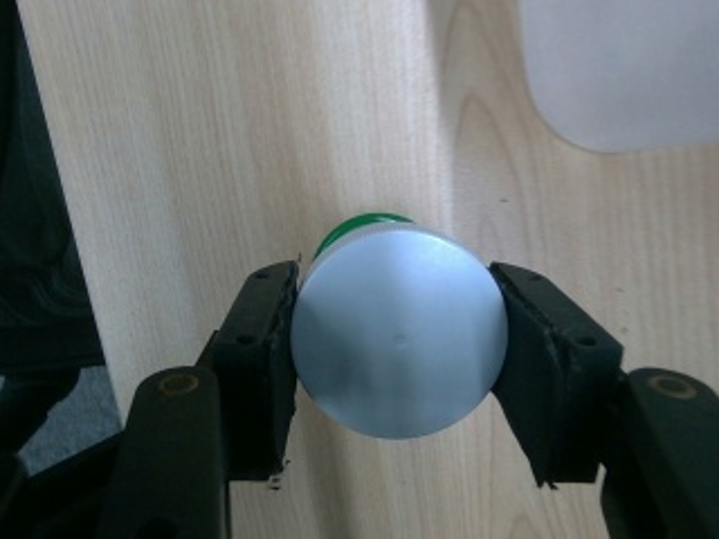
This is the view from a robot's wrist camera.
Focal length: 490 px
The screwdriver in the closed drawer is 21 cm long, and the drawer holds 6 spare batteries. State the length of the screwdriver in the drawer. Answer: 21 cm
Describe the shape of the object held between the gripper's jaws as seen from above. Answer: Its top is round, like a flat disc.
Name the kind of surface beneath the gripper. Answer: A light wooden tabletop
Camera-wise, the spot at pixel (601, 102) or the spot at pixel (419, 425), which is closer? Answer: spot at pixel (419, 425)
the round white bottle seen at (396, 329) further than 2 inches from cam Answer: Yes
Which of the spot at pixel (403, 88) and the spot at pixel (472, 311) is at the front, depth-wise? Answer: spot at pixel (472, 311)
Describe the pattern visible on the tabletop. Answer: Fine, pale wood grain
